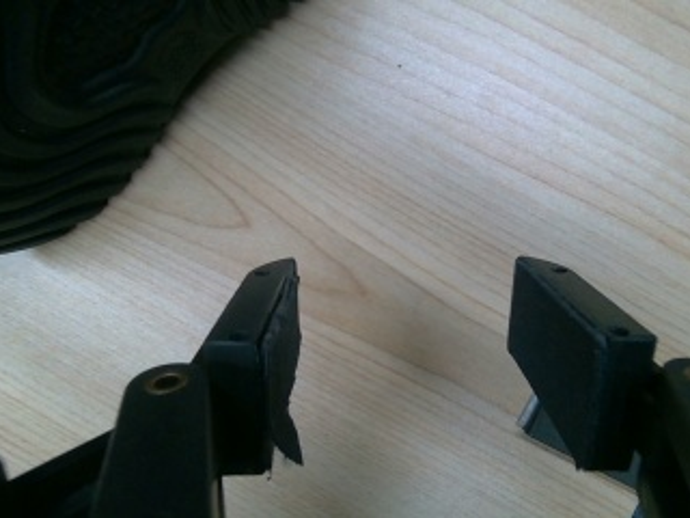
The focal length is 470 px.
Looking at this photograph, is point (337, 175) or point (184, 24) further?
point (337, 175)

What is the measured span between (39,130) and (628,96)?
16.2 cm

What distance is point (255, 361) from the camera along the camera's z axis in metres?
0.07

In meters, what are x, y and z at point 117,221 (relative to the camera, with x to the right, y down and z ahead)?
(-0.069, -0.011, 0.145)

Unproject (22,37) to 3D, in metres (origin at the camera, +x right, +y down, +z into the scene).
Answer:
(-0.059, -0.041, 0.089)

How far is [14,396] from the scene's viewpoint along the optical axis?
14.4 centimetres

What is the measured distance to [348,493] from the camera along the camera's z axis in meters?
0.14

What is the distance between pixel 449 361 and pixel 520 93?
8.6 centimetres

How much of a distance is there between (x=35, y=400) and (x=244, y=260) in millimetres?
75

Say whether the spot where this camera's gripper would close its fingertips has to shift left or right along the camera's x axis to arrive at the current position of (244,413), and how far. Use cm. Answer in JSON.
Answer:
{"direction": "left", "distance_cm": 2.9}

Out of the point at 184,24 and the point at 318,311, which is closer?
the point at 184,24

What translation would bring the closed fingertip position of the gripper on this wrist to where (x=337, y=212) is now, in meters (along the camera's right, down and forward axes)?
(-0.016, -0.021, 0.032)

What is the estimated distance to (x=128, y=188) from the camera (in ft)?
0.48

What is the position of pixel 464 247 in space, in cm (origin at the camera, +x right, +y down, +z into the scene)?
(3.7, -0.4, 14.2)

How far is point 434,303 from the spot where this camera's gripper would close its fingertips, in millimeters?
33

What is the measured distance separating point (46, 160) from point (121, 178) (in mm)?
26

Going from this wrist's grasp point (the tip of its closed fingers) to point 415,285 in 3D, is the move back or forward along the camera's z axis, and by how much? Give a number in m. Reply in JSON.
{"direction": "forward", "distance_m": 0.030}

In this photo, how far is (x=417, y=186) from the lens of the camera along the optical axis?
14.3 centimetres

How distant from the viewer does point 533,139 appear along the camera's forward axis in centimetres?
14.2

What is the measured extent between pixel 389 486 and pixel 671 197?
12.4 cm

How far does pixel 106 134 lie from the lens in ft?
0.40

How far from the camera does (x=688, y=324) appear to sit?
13.8 centimetres

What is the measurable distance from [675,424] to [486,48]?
0.400 ft

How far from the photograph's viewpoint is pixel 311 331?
0.14 metres

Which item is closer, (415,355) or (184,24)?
(184,24)
